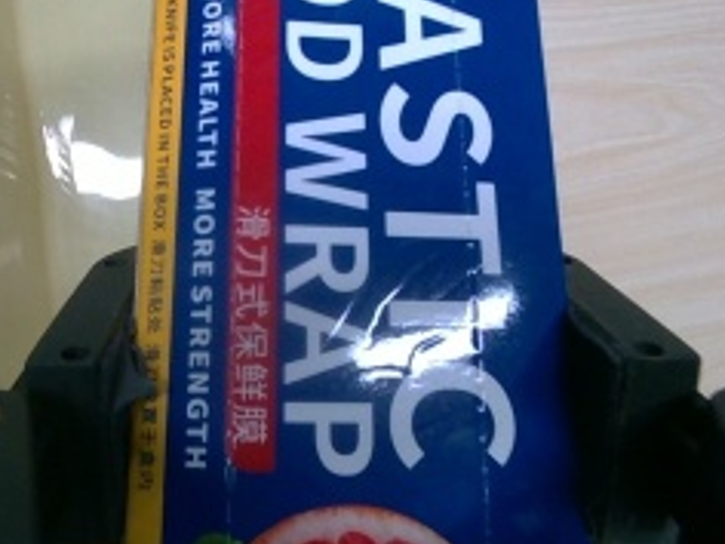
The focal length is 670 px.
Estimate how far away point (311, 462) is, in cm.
7.9
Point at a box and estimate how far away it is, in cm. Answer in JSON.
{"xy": [351, 453], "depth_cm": 7.9}
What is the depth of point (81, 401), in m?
0.072
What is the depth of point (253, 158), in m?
0.089
